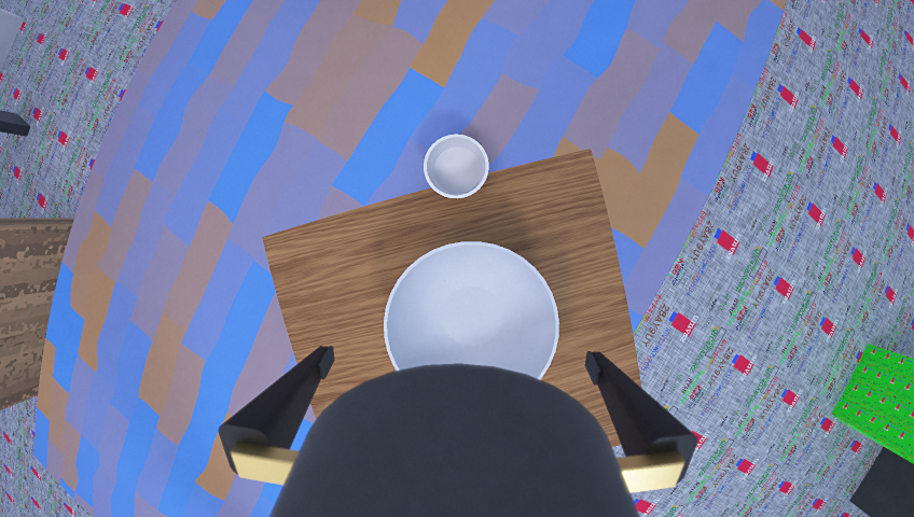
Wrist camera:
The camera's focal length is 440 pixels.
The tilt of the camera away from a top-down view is 5°.
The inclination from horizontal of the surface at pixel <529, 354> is 62°.
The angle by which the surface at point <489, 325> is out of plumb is 90°.
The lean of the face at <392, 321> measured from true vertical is 13°.
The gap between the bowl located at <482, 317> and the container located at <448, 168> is 1.8in.
